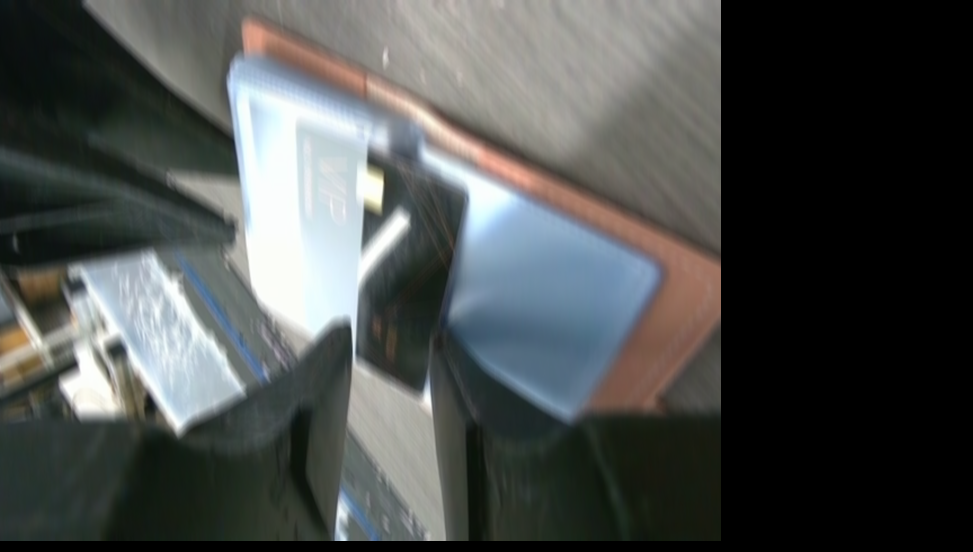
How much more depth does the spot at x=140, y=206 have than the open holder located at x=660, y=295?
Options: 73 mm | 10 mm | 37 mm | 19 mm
73 mm
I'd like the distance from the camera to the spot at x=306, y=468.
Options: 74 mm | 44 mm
74 mm
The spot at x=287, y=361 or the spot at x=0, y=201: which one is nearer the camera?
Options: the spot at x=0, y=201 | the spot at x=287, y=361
the spot at x=0, y=201
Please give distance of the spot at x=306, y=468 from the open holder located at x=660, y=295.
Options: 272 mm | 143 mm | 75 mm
75 mm
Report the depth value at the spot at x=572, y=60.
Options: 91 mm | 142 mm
91 mm
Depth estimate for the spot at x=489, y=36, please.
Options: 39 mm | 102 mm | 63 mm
102 mm
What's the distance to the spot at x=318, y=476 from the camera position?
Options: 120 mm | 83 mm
83 mm
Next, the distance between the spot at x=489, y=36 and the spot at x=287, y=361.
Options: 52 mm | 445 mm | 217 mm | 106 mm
217 mm
